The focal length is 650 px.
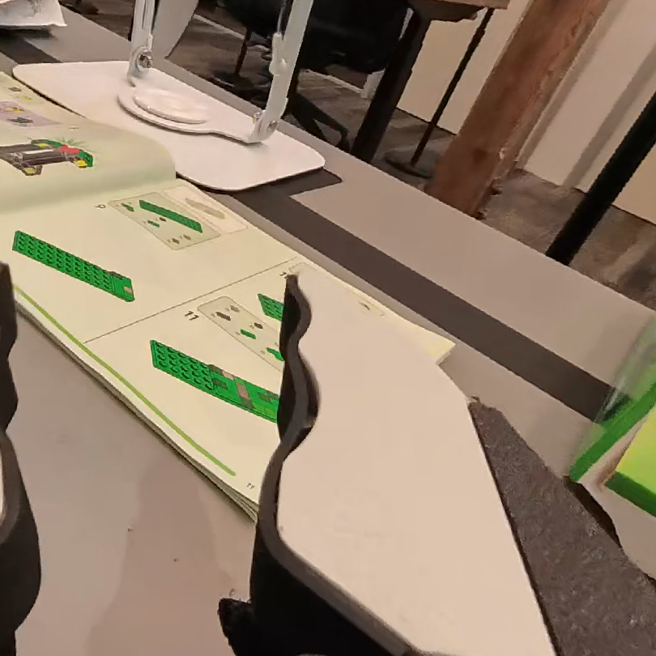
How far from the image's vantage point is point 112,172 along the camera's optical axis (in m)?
0.362

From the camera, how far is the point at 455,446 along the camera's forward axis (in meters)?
0.092

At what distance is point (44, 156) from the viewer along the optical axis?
33.3 cm

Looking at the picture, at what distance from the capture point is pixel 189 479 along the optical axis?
0.715 feet

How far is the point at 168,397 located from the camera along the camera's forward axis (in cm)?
24.2

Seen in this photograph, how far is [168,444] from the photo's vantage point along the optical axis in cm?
22.6

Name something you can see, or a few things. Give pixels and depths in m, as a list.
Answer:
- booklet (128, 257): 0.312 m

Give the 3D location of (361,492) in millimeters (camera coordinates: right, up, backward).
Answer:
(3, -20, -82)

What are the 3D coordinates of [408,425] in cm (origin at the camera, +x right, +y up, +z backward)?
(0.9, -1.3, -9.3)

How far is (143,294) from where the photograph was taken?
0.953ft

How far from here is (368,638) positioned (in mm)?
67
